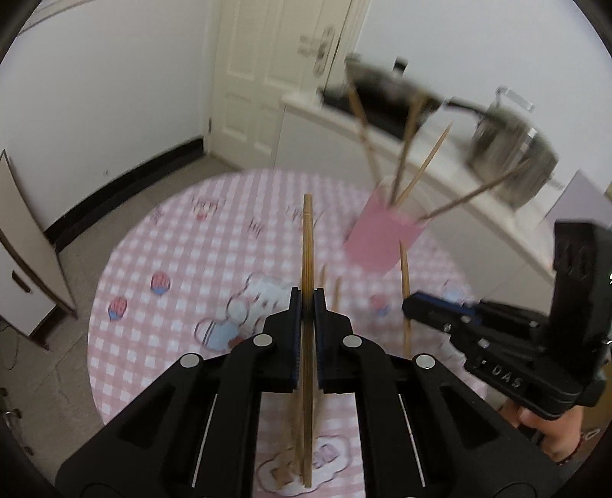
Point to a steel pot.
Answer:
[513, 161]

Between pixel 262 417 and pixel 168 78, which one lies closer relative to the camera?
pixel 262 417

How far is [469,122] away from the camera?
684 mm

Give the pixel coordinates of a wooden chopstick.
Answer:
(308, 245)

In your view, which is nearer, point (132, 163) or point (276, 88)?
point (276, 88)

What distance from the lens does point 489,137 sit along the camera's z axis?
0.459m

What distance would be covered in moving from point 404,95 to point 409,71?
1.224 feet

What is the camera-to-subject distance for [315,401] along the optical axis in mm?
195

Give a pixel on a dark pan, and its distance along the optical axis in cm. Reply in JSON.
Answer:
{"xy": [386, 88], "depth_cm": 49.5}

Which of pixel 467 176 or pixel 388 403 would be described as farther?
pixel 467 176

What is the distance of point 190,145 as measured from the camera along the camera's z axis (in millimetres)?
1507

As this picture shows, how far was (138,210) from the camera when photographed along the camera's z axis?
1.140 metres

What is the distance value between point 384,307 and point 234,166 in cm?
153.7

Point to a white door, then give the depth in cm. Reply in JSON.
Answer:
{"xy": [279, 77], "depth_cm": 100.1}

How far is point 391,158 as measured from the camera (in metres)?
0.490

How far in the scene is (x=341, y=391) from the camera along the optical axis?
68 millimetres

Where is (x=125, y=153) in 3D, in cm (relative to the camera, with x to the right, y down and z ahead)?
(-113.3, -51.3, 107.5)

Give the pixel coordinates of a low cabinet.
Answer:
(23, 261)

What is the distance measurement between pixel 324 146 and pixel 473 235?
428 millimetres

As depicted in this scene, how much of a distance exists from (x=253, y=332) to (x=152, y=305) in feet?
0.396

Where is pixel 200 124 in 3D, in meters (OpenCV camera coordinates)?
(-0.786, -0.817, 1.469)

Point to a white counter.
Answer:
(440, 153)

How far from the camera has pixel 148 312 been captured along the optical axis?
21.1cm
